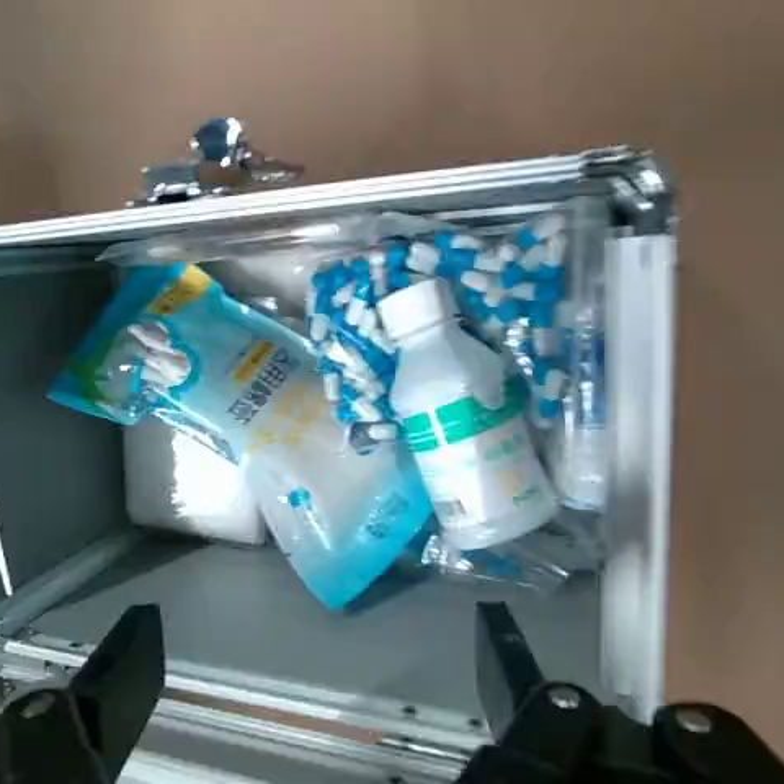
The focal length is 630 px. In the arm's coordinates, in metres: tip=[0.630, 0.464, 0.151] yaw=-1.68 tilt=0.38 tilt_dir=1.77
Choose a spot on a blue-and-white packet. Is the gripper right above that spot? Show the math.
Blue-and-white packet: at (263, 392)
Spot straight below the gripper: (421, 489)
Gap right in the image ≈ -0.073 m
Gap up in the image ≈ 0.029 m
Image right, in the arm's axes = (cos(yaw), sin(yaw)) = (cos(-1.68), sin(-1.68)) = (-0.109, -0.994)
Image up, in the arm's axes = (-sin(yaw), cos(yaw)) = (0.994, -0.109)
Move = gap right × image right + gap up × image up = -0.073 × (-0.109, -0.994) + 0.029 × (0.994, -0.109) = (0.037, 0.069) m
New position = tip + move = (0.630, 0.464) + (0.037, 0.069) = (0.667, 0.533) m
Distance to move = √(0.037² + 0.069²) = 0.078 m
Lined up (within 0.02 m)? 0.078 ≥ 0.02, so no
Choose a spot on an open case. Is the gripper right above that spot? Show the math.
Open case: at (30, 440)
Spot straight below the gripper: (421, 489)
Gap right in the image ≈ -0.164 m
Gap up in the image ≈ 0.010 m
Image right, in the arm's axes = (cos(yaw), sin(yaw)) = (cos(-1.68), sin(-1.68)) = (-0.109, -0.994)
Image up, in the arm's axes = (-sin(yaw), cos(yaw)) = (0.994, -0.109)
Move = gap right × image right + gap up × image up = -0.164 × (-0.109, -0.994) + 0.010 × (0.994, -0.109) = (0.028, 0.162) m
New position = tip + move = (0.630, 0.464) + (0.028, 0.162) = (0.658, 0.626) m
Distance to move = √(0.028² + 0.162²) = 0.164 m
Lined up (within 0.02 m)? 0.164 ≥ 0.02, so no
